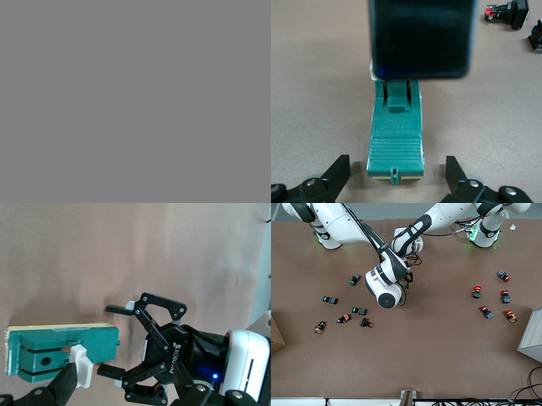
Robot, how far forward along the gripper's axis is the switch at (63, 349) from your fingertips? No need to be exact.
5 mm
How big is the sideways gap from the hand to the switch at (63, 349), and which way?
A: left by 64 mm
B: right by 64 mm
A
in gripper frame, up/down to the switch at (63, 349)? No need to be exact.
Up by 14 mm
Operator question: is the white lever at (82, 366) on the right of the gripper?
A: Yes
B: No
B
